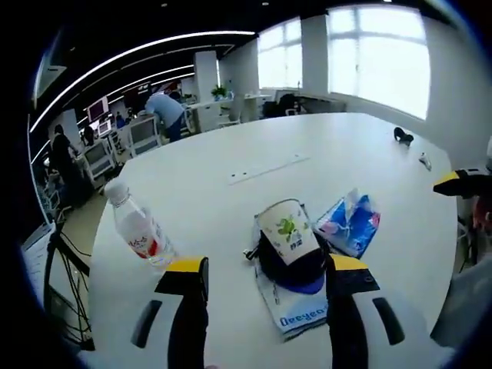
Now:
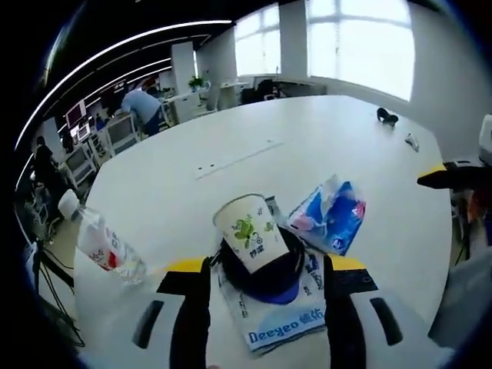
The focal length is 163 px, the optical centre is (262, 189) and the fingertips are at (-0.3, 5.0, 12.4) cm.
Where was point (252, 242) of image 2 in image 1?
[293, 237]
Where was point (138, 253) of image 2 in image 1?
[174, 245]
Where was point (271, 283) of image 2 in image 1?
[302, 274]
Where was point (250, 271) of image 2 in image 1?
[286, 263]
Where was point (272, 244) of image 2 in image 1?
[308, 239]
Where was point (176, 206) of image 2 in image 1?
[211, 207]
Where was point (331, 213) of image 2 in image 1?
[352, 220]
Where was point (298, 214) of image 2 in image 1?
[324, 220]
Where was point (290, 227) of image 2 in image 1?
[318, 230]
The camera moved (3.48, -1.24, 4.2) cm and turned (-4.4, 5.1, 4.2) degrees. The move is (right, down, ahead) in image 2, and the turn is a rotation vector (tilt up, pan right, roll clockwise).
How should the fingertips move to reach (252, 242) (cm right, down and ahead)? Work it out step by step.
In image 1: (293, 237)
Lens distortion: small
With the camera's turn undone = (293, 237) rotated by (4.4, -5.1, -4.2) degrees = (281, 221)
Parallax in x = 281 - 252 = 29 px
Pixels from centre = 281 - 262 = 19 px
Depth = (focal length × move right - pixels from centre × move ahead) / parallax = (163 × 3.48 - 19 × 4.2) / 29 = (567.24 - 79.8) / 29 = 487.44 / 29 = 16.8 cm
Right of the camera ≈ -1.1 cm
Down from the camera ≈ 5.7 cm
From the fingertips = (right, down, depth) - fingertips = (-1.1, 5.7, 16.8) - (-0.3, 5.0, 12.4) = (-0.8, 0.7, 4.4) cm
Between the fingers? no
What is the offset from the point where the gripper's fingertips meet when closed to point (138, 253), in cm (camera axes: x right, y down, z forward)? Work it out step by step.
In image 1: (174, 245)
Lens distortion: too large to triangulate
Depth ≈ 21.5 cm
Right of the camera ≈ -22.5 cm
Down from the camera ≈ 11.6 cm
From the fingertips = (right, down, depth) - fingertips = (-22.5, 11.6, 21.5) - (-0.3, 5.0, 12.4) = (-22.2, 6.6, 9.1) cm
Between the fingers? no
